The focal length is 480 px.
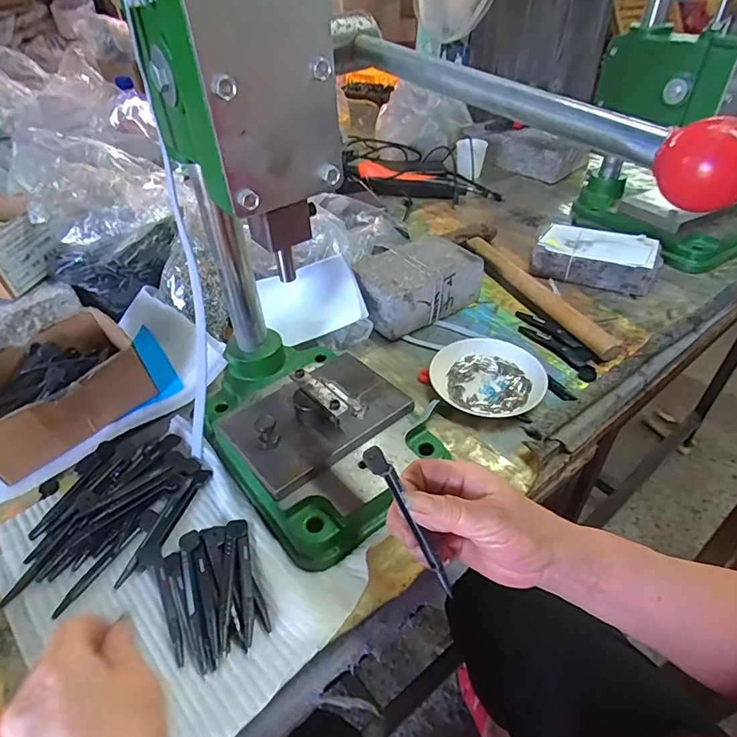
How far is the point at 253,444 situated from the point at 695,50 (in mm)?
689

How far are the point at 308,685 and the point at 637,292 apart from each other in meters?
0.575

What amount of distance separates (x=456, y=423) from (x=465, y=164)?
0.625 m

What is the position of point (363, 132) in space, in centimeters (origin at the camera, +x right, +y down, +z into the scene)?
(-1.2, -55.0, 113.7)

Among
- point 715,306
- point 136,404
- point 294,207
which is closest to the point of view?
point 294,207

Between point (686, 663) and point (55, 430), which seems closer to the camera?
point (686, 663)

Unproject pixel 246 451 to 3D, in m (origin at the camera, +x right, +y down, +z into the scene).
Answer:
(-0.102, 0.070, 0.403)

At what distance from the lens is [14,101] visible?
3.128 ft

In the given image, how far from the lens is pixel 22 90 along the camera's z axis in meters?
0.990

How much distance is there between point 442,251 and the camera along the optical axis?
62.1cm

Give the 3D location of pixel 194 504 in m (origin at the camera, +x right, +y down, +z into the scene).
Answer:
(-0.153, 0.120, 0.424)

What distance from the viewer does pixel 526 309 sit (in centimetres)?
60.9

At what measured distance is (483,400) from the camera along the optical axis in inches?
19.64

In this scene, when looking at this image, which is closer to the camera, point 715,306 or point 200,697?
point 200,697

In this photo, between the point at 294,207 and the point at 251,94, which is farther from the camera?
the point at 294,207

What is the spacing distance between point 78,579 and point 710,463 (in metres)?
1.149

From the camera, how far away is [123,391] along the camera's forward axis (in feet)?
1.569

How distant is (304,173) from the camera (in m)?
0.292

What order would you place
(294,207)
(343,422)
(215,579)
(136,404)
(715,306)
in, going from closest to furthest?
(294,207), (215,579), (343,422), (136,404), (715,306)

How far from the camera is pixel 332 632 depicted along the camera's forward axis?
0.328m

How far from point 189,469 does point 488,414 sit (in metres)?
0.291

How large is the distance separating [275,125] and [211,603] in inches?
12.55

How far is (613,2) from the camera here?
1.594 metres
